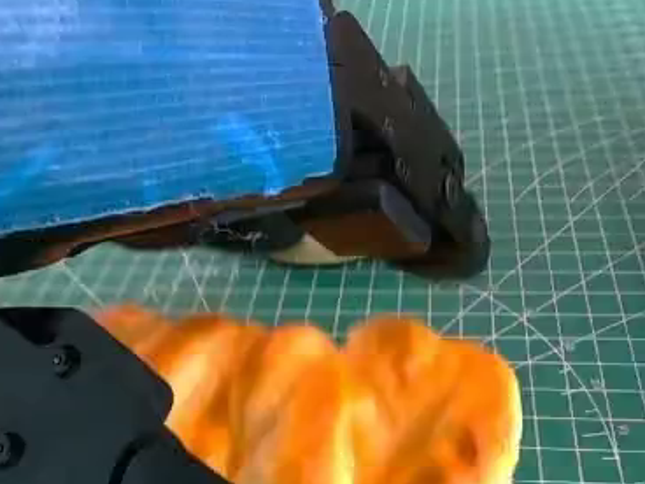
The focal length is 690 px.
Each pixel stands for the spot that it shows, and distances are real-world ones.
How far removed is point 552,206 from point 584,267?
1.30 inches

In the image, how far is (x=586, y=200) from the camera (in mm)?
244

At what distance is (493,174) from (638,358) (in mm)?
98

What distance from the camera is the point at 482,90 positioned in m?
0.31

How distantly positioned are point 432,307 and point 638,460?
7.4 centimetres

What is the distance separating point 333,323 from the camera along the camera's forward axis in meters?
0.21

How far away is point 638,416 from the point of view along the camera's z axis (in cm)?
17.2

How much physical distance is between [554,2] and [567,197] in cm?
17.5

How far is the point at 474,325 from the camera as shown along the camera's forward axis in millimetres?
203

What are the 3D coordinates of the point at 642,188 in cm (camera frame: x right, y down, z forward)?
(11.5, -1.9, 24.6)

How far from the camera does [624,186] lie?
247 millimetres

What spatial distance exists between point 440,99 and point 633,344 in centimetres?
15.5

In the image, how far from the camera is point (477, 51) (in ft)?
1.12

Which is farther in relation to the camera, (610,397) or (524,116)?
(524,116)

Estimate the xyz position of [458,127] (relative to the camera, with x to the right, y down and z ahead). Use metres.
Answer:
(0.057, -0.047, 0.290)

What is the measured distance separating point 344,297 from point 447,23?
20.8 cm

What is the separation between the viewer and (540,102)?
0.30 metres

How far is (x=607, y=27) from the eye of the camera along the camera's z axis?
347 mm

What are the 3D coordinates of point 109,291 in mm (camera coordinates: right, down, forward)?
(-72, 17, 234)
